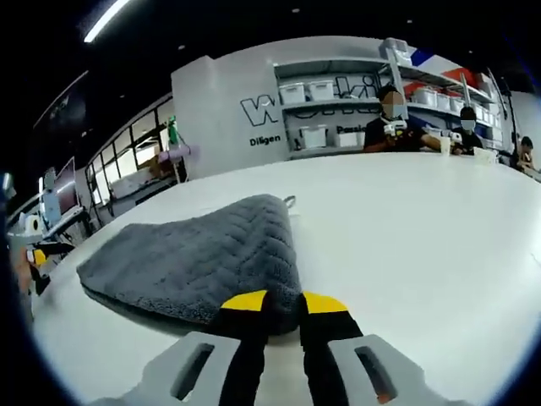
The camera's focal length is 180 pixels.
| true distance pixel (352, 91) to pixel (240, 111) | 5.5 feet. |
| true distance pixel (266, 76) to pixel (399, 170) | 8.3 feet. |
| true distance pixel (268, 144) to pixel (128, 169) | 13.1 feet. |
| farther item, pixel (128, 169) vs pixel (268, 144) | Pixel (128, 169). |
| pixel (240, 111) camera distance | 7.6 feet. |
| nearest to cam (pixel (266, 76)|pixel (399, 170)) | Pixel (399, 170). |
